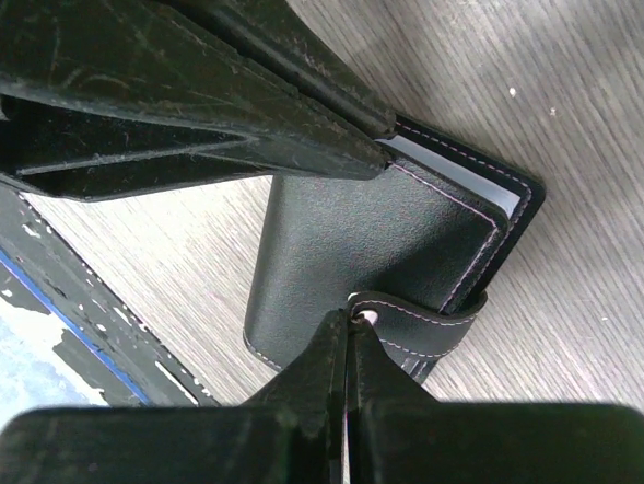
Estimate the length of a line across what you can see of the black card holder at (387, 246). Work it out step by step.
True size ≈ 7.3 cm
Edges: (267, 209), (481, 308)
Size in pixels = sqrt((481 - 267)^2 + (308 - 209)^2) = 236 px
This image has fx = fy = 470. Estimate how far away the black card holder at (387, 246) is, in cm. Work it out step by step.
Distance from the camera = focal length * true size / size in pixels = 470 * 7.3 / 236 = 14.5 cm
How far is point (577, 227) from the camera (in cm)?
13.9
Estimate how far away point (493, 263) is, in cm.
13.2
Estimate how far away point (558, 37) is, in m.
0.11
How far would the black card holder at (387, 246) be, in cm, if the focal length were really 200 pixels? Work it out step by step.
Distance from the camera = focal length * true size / size in pixels = 200 * 7.3 / 236 = 6.2 cm
